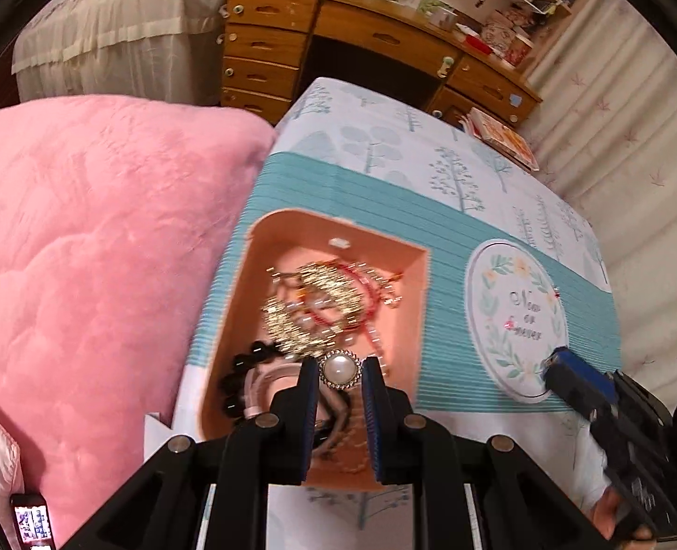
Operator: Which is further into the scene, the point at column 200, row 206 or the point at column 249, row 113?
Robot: the point at column 249, row 113
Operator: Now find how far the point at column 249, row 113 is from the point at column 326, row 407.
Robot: roughly 22.0 in
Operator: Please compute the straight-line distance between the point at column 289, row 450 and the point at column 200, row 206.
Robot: roughly 16.1 in
